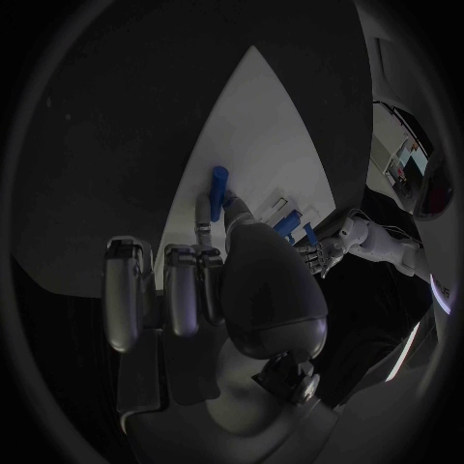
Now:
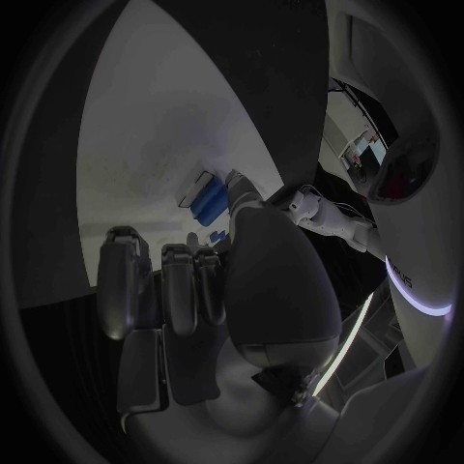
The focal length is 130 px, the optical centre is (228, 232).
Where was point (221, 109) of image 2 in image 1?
[297, 148]
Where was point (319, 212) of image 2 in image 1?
[368, 237]
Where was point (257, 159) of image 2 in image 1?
[317, 186]
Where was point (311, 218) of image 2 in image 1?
[361, 244]
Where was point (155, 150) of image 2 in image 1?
[246, 178]
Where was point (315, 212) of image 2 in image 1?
[365, 237]
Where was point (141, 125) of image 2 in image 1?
[241, 156]
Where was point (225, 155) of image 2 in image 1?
[295, 184]
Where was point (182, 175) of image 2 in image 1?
[260, 200]
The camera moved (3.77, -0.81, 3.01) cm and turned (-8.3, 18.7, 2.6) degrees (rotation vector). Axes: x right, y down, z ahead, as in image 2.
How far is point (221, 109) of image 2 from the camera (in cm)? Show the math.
In image 1: (297, 148)
Lens distortion: too large to triangulate
Depth ~ 9.6 cm
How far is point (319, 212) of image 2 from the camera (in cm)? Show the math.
In image 1: (368, 237)
Lens distortion: too large to triangulate
Depth ~ 43.3 cm
